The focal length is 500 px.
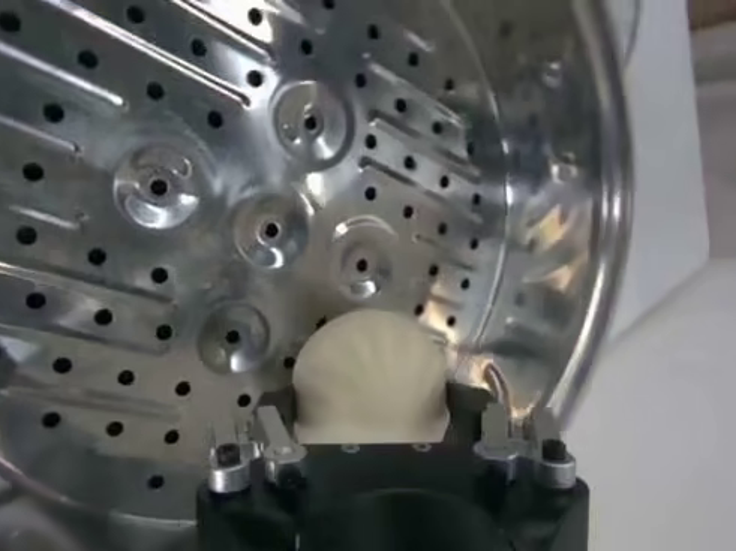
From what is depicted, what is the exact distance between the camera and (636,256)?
595 millimetres

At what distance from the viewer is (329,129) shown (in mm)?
231

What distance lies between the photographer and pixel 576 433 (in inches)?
20.01

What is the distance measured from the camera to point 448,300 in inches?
10.99

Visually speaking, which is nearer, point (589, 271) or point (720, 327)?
point (589, 271)

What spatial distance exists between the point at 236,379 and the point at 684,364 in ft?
1.702

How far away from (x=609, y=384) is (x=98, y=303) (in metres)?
0.531

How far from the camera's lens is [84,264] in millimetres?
190

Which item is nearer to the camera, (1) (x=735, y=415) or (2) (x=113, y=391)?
(2) (x=113, y=391)

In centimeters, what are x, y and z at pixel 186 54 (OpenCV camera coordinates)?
(-7.2, -8.8, 19.5)

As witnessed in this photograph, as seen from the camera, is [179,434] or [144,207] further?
[179,434]

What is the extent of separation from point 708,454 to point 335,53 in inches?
18.55

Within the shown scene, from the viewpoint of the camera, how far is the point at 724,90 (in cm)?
115.7

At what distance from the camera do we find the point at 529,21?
229 mm

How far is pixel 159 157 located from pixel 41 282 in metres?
0.066

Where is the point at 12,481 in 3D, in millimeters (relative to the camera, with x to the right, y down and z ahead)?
(-139, 81, 185)

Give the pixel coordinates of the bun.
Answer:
(370, 382)

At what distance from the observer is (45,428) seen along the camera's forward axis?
192 mm
